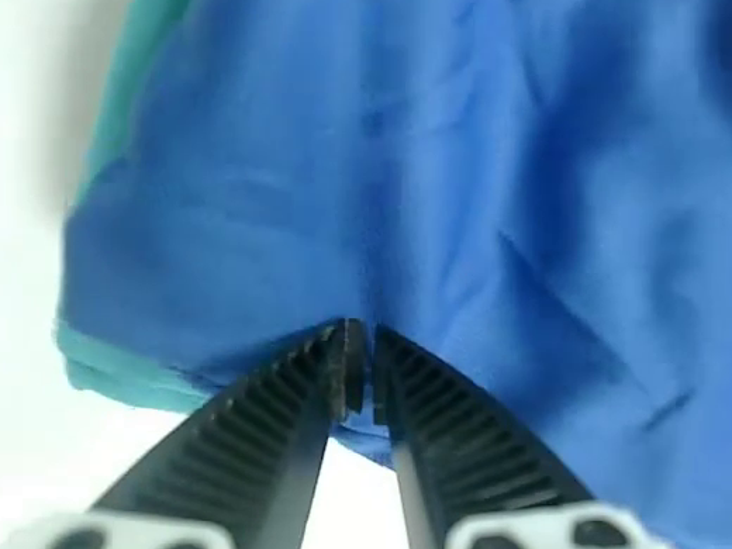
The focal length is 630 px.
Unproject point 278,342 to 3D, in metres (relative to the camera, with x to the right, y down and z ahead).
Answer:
(-0.017, 0.013, 0.126)

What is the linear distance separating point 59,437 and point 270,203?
123 mm

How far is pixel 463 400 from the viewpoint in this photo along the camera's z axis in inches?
4.09

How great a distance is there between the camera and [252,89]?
116 mm

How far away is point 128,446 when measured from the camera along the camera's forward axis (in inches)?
7.95

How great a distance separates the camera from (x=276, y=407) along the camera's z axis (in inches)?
4.15

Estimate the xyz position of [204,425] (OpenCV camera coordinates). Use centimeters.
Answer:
(-2.5, 2.3, 10.1)

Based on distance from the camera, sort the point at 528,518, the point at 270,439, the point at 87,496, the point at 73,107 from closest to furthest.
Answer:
the point at 528,518 < the point at 270,439 < the point at 73,107 < the point at 87,496

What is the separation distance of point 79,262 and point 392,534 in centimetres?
15.2

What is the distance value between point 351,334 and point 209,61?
58mm

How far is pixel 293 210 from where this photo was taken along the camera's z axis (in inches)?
4.88

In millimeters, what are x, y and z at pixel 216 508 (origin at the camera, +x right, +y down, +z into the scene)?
(-20, 31, 86)

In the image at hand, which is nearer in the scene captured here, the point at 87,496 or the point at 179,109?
the point at 179,109

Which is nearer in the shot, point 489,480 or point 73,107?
point 489,480

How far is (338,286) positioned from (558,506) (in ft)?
0.201

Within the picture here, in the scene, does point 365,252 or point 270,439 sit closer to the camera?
point 270,439

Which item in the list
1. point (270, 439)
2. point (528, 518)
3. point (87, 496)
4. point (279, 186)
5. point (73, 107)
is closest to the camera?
point (528, 518)

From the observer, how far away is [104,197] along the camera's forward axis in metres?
0.120

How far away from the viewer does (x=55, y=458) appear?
0.200 m

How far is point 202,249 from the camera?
121 mm

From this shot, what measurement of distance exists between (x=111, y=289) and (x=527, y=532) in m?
0.087

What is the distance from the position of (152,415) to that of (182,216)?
0.335 feet

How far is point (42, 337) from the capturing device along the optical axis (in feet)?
0.621
